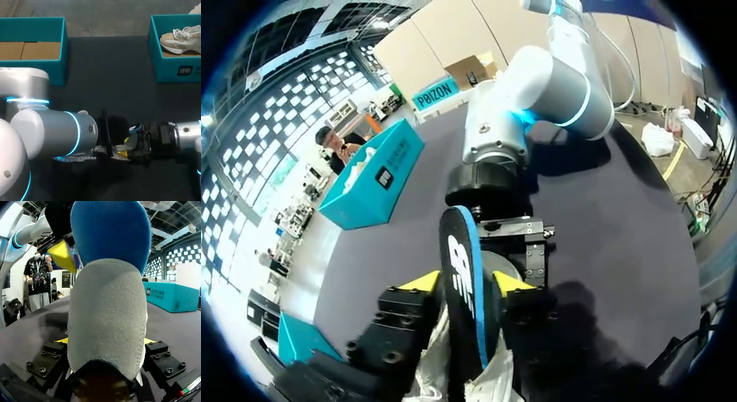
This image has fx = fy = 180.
(1) Now determine: the surface at (583, 247) or the surface at (457, 84), which is farther from the camera?
Solution: the surface at (457, 84)
(2) If you stretched a string from the surface at (422, 308) straight to the surface at (583, 247), how long would it be, in millimeters? A rough figure will do.
Solution: about 219 mm
(3) how far is it the surface at (359, 197) to the surface at (457, 84)
I need it in millimeters. A rough figure will do.
Solution: about 1262 mm
(4) I'd like to know the distance between the surface at (331, 122) and the surface at (590, 304). I need it in millimeters. A rough figure will do.
Solution: about 3438 mm
